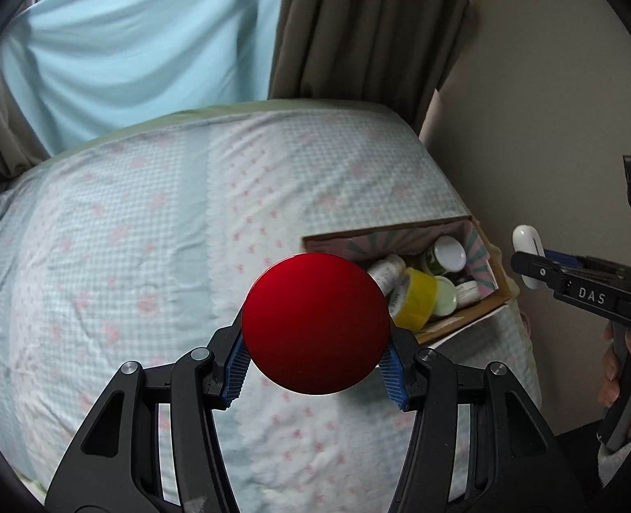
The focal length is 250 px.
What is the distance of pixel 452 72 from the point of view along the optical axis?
1.863 feet

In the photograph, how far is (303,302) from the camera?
0.083 m

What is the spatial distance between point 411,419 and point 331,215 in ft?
1.257

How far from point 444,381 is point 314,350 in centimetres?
4.4

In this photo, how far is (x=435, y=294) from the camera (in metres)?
0.317

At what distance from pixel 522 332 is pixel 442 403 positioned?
1.741ft

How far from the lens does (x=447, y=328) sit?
0.296m

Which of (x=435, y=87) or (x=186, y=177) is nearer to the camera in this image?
(x=186, y=177)

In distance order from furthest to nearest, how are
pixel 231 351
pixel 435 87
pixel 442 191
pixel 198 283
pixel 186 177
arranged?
1. pixel 435 87
2. pixel 442 191
3. pixel 186 177
4. pixel 198 283
5. pixel 231 351

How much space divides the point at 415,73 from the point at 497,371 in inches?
34.60

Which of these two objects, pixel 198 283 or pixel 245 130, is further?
pixel 245 130

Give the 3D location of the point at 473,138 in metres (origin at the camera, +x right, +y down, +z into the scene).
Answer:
(0.486, -0.355, 0.595)

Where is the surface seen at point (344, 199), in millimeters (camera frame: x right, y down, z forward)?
(57, -113, 489)

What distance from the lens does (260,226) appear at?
44.4cm

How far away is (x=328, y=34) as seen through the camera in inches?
20.25

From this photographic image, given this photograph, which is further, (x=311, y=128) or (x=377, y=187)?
(x=311, y=128)

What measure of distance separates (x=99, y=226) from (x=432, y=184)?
76.9 centimetres

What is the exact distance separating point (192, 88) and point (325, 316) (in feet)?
3.172

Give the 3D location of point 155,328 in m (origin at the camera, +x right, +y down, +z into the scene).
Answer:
(-0.248, 0.116, 0.324)

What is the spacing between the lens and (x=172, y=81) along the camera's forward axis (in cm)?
61.6

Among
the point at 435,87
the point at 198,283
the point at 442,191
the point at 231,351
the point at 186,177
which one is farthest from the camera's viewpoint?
the point at 435,87

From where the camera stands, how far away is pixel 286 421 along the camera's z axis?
0.955ft

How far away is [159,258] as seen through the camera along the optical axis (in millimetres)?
383
